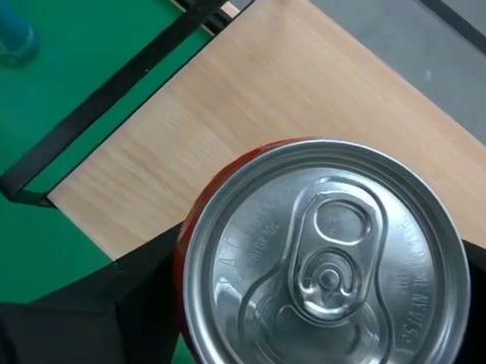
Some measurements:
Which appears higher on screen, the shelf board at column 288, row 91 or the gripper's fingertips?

the shelf board at column 288, row 91

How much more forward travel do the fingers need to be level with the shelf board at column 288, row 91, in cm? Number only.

11.1

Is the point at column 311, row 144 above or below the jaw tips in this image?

above

